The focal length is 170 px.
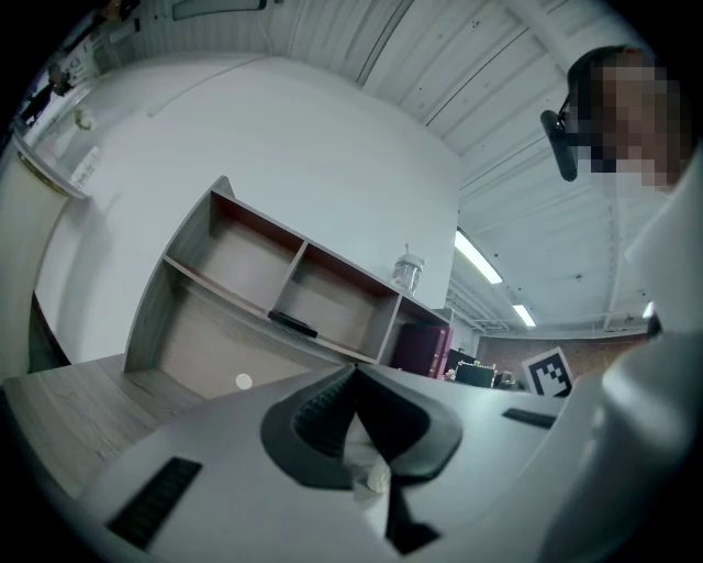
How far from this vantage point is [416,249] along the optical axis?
0.72 m

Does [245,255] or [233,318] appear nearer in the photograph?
[233,318]

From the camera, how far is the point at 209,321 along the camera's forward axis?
389 millimetres

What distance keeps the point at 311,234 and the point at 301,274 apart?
0.474 ft

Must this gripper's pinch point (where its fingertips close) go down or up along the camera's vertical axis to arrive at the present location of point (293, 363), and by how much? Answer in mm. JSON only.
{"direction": "down", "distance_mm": 192}

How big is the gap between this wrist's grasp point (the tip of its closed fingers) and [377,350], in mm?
364

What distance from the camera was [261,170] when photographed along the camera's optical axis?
0.51 metres

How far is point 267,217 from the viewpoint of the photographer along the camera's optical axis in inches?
15.00

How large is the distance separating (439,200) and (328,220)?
721mm

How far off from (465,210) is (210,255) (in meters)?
2.36

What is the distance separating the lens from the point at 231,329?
411 millimetres

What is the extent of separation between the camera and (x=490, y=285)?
2.60 meters

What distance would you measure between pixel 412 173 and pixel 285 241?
819 millimetres

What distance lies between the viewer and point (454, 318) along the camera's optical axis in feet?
13.66

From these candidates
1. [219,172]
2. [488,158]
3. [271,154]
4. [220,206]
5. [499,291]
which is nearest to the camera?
[220,206]

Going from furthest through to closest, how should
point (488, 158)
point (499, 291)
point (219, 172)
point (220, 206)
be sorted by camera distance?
point (499, 291) → point (488, 158) → point (219, 172) → point (220, 206)

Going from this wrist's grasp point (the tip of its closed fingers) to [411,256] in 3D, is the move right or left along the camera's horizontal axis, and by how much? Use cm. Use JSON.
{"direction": "right", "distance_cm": 18.9}

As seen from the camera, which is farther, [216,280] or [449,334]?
[449,334]

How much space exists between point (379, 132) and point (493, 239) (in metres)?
2.06

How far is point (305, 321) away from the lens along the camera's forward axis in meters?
0.50

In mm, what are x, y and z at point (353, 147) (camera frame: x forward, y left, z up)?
(689, -4, 669)

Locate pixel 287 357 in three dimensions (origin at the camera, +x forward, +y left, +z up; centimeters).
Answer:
(45.5, 19.6, -22.6)

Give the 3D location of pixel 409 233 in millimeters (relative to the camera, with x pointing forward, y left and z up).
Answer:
(714, -258, 223)

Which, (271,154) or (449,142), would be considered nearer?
(271,154)

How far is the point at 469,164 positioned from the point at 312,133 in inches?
60.04

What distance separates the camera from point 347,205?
0.62 meters

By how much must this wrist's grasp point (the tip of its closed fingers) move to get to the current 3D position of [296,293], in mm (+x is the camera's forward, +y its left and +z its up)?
(388, 183, 21)
